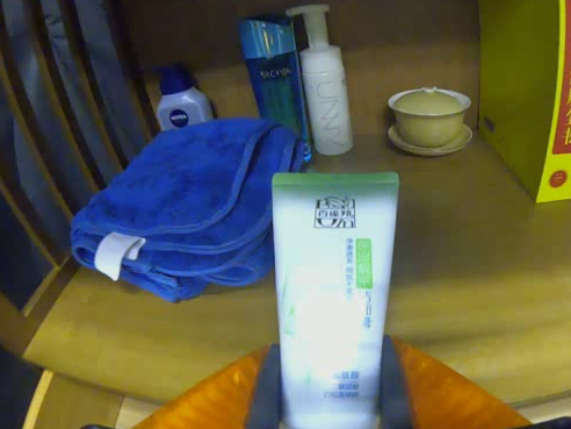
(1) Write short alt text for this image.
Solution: A robot gripper holds up a toiletry tube in front of a wooden surface with a towel, bottles and a lidded cup.
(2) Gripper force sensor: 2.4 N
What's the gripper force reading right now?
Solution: 2.4 N
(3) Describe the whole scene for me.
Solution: A gripper with orange parts holds a white tube with a green end and Chinese print in front of a wooden surface. Behind it are a folded blue towel, a few toiletry bottles including a white pump bottle, and a lidded cup on a saucer. A yellow box-like item with a red panel stands at the right edge.
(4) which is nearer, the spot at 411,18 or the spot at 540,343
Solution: The spot at 540,343
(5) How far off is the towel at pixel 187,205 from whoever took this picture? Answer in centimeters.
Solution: Around 25.7 centimetres
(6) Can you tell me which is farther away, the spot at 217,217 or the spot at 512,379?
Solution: The spot at 217,217
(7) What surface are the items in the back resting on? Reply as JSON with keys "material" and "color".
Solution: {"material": "wood", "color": "light brown"}
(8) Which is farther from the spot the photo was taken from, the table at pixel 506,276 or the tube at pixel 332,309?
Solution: The table
